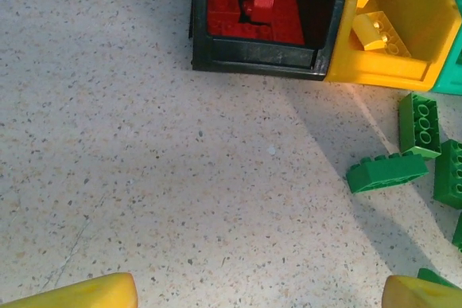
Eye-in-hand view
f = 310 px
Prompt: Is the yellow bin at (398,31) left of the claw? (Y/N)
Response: N

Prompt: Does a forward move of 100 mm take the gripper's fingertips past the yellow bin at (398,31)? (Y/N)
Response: N

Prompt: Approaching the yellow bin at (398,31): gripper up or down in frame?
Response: up

